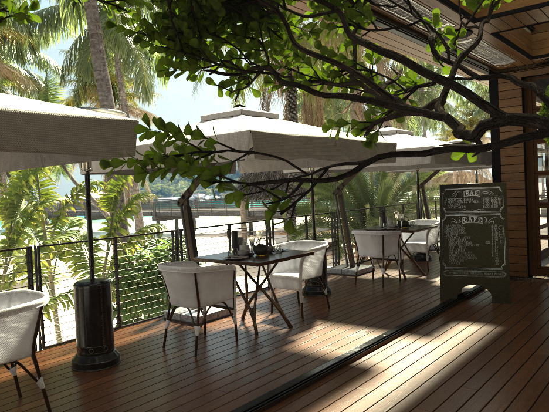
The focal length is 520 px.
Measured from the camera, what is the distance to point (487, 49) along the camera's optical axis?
6.23m

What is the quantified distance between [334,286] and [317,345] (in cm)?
275

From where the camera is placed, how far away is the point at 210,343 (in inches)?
194

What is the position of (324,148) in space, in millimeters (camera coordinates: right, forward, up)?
(433, 4546, 505)

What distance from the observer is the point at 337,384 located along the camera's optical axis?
149 inches

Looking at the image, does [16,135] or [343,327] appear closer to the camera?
[16,135]

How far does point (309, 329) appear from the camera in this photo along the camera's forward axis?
527cm

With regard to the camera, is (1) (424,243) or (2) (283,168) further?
(1) (424,243)

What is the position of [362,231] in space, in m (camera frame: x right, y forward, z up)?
(1.23, 7.33, -0.36)

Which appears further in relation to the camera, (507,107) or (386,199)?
(386,199)

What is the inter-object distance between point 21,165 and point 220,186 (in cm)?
366

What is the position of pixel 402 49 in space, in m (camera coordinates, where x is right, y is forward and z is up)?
(1.48, 6.02, 1.81)

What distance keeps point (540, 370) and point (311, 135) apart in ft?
8.26

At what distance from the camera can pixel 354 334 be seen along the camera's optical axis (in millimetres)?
5044

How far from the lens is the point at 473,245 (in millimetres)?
6312

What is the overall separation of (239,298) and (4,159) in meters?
3.61

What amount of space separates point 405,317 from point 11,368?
12.4 feet

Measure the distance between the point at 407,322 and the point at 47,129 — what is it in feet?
13.0

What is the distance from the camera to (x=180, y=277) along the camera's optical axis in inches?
180

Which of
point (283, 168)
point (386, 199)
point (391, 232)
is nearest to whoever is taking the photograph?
point (283, 168)

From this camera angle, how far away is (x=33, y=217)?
914 cm

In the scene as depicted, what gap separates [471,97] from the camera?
649 millimetres

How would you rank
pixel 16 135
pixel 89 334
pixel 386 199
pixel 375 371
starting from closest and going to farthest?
pixel 16 135
pixel 375 371
pixel 89 334
pixel 386 199
